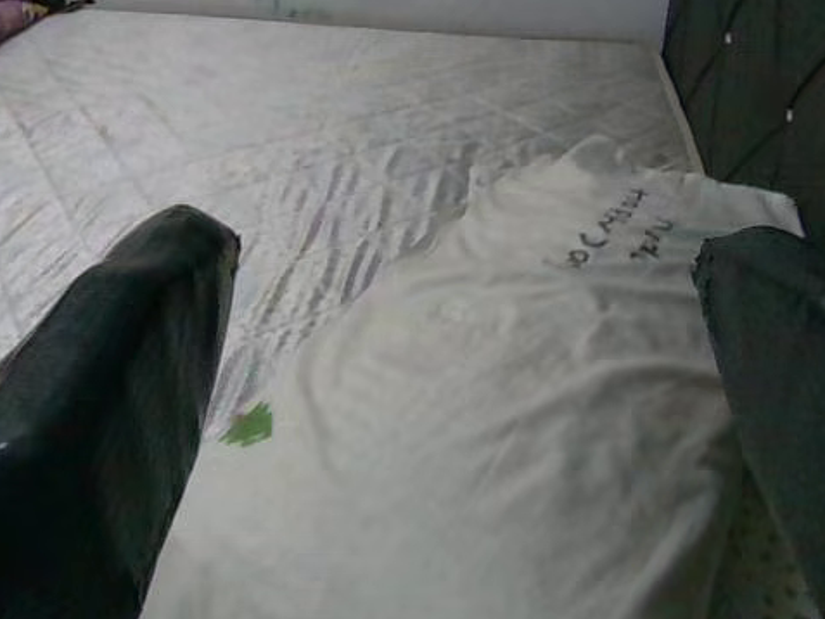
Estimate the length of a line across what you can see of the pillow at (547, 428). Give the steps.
True size ≈ 30.8 cm
Edge pixels: (289, 369), (740, 472)
Size in the image = √((740 − 289)² + (472 − 369)²) = 463 px
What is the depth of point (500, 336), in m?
0.480
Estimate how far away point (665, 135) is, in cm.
106.3
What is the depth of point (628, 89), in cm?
119.7
